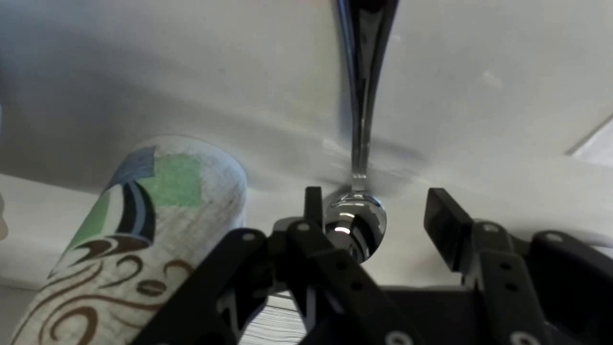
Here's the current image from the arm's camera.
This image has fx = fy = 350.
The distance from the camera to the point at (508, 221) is 20.9 cm.
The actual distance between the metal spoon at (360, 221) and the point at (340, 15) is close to 10.7 cm.
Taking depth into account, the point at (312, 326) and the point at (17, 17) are 14.1 cm apart.
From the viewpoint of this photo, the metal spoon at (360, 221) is 18.6 cm away.
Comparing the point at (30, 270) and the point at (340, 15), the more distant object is the point at (30, 270).
